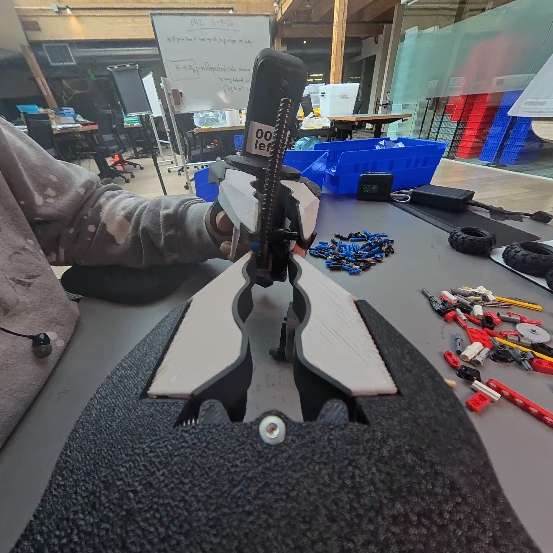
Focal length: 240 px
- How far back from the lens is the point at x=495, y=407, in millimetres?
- 177 millimetres
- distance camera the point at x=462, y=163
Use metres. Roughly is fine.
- 3.95 metres
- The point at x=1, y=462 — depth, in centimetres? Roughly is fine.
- 16 centimetres
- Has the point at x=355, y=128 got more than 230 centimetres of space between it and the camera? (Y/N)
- Y
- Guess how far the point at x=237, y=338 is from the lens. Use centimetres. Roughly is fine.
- 8 centimetres
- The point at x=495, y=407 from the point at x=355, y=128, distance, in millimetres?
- 3717 millimetres
